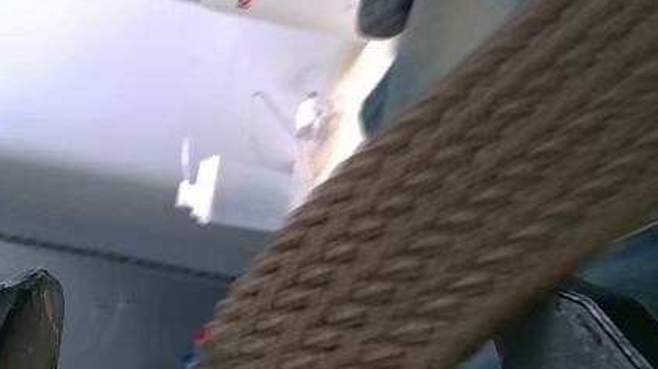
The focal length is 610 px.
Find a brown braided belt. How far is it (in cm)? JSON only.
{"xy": [601, 100], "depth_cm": 7.2}
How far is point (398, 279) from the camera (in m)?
0.08
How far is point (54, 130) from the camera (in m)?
0.89
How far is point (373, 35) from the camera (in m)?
0.52
